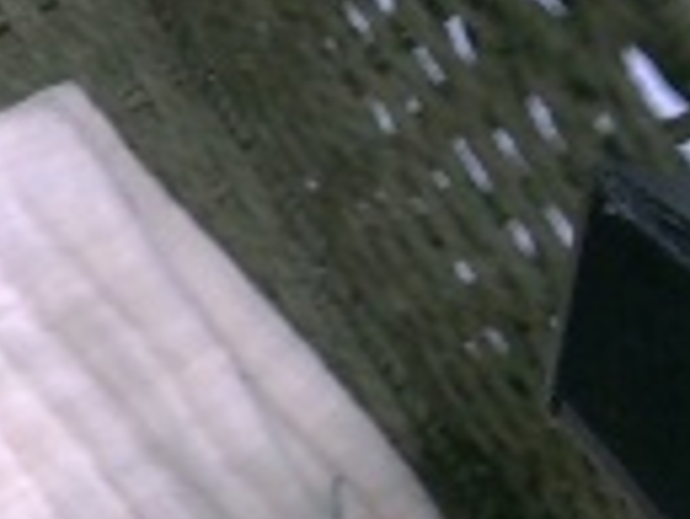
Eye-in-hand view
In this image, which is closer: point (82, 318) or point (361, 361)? Point (82, 318)
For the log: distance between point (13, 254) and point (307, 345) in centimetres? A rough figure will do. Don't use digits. Five centimetres
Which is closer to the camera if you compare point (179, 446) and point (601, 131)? Point (601, 131)
